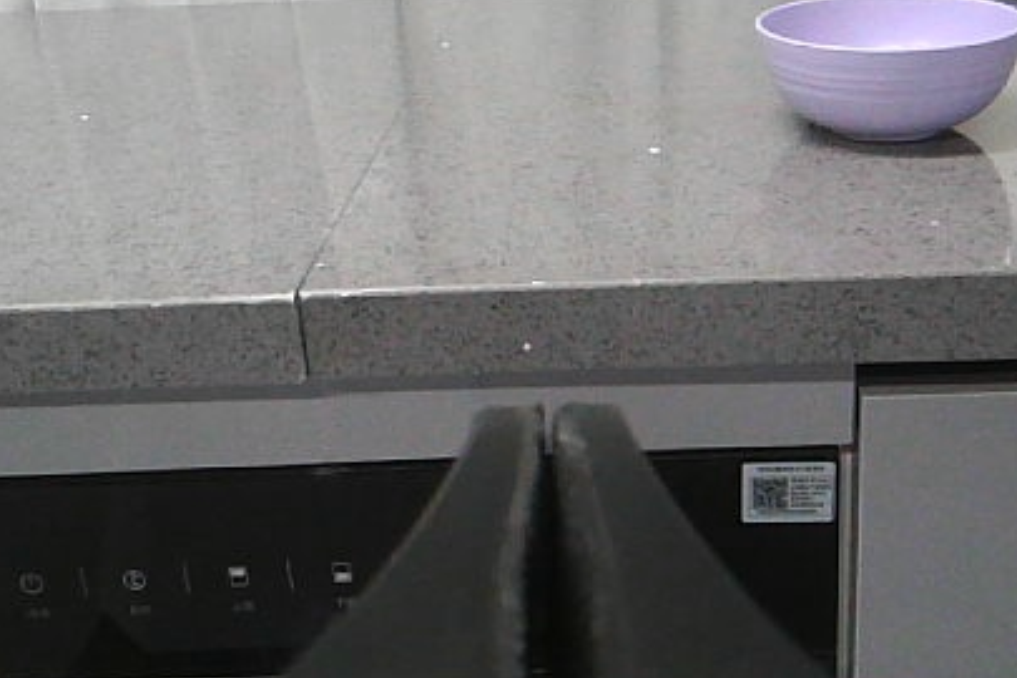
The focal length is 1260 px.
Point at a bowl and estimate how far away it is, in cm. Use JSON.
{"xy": [872, 64], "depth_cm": 59.5}
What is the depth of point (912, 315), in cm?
50.0
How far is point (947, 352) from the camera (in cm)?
50.6
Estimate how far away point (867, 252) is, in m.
0.517
